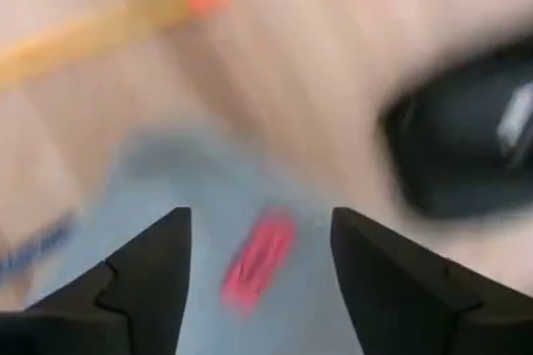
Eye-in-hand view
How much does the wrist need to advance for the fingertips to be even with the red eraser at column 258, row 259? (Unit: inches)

The axial distance from the jaws to the red eraser at column 258, row 259 is 3.8 inches.

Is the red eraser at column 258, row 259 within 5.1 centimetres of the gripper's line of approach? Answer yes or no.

no

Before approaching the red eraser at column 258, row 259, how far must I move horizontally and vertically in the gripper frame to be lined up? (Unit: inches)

To center the red eraser at column 258, row 259 on the tool axis, the gripper moves 0.2 inches right and 3.1 inches down.

